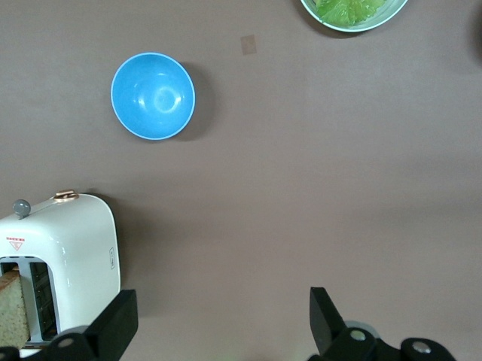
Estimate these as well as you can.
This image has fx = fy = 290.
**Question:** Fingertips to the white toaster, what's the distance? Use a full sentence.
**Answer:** The gap between the jaw tips and the white toaster is about 0.36 m.

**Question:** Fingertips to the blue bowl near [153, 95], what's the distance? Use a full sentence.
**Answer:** The gap between the jaw tips and the blue bowl is about 0.43 m.

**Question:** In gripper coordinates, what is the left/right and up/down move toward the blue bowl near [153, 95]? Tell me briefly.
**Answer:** Move 0.15 m left and 0.19 m up.

